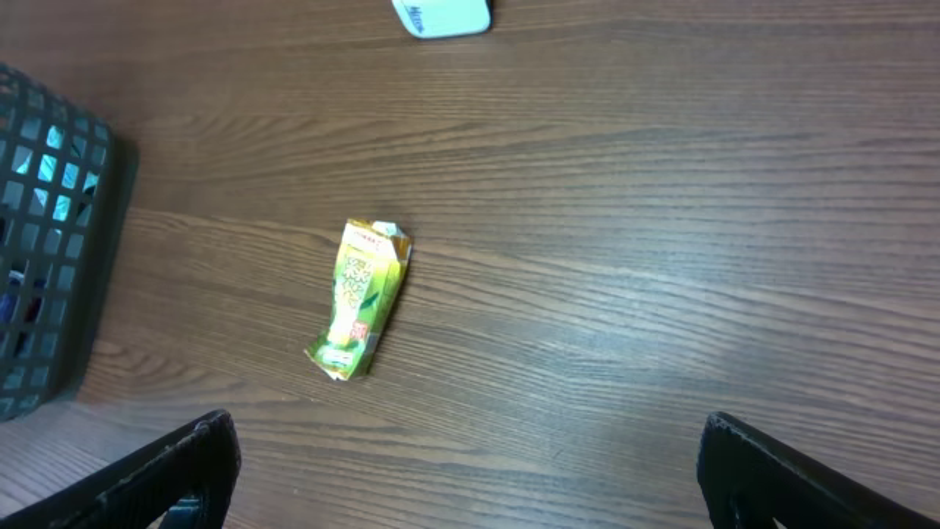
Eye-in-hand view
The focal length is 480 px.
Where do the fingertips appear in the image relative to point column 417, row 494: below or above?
above
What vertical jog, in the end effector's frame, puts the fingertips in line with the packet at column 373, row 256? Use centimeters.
9.6cm down
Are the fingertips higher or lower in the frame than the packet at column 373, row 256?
lower
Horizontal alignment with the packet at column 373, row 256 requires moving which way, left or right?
left
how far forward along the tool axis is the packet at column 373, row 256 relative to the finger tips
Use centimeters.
approximately 30.6cm
